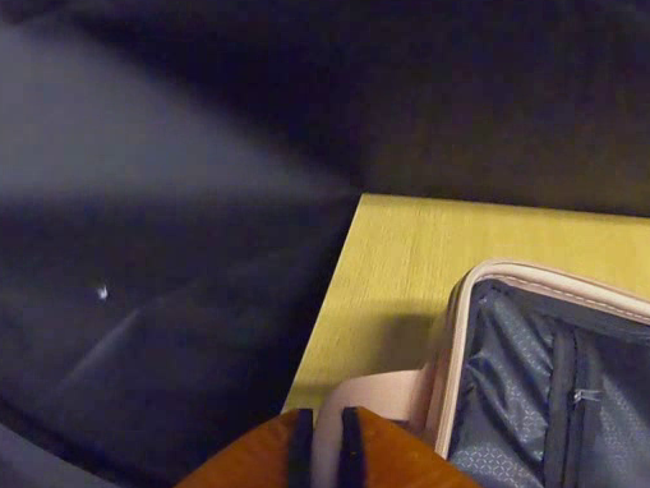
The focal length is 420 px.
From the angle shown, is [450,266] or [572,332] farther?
[450,266]

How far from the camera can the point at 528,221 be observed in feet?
1.18

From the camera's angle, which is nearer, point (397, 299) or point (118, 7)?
point (118, 7)

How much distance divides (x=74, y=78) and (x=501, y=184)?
0.37m

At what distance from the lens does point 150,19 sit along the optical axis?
228 millimetres

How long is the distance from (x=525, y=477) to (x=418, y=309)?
0.17 m

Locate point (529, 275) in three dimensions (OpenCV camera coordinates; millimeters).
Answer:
(114, 21, 211)

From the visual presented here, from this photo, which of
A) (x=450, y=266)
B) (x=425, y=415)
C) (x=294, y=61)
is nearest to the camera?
(x=425, y=415)

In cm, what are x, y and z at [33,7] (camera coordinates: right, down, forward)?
(-22.7, -20.0, 20.3)

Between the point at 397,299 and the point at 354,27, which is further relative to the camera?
the point at 397,299

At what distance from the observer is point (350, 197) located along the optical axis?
407 mm

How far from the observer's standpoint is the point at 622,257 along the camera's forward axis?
0.32m

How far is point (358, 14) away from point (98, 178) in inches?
10.17

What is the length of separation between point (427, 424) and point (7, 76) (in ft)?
1.31

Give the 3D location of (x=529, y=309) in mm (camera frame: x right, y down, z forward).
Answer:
(117, 45, 216)

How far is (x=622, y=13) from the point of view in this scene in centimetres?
16.1

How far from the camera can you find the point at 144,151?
320mm

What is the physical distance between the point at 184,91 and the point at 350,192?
0.19 meters

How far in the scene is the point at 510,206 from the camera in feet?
1.24

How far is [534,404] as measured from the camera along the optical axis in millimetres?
185

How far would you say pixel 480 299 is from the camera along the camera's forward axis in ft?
0.70

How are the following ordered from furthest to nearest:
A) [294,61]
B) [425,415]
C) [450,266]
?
[450,266], [294,61], [425,415]

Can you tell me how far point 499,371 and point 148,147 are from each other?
31.8 centimetres
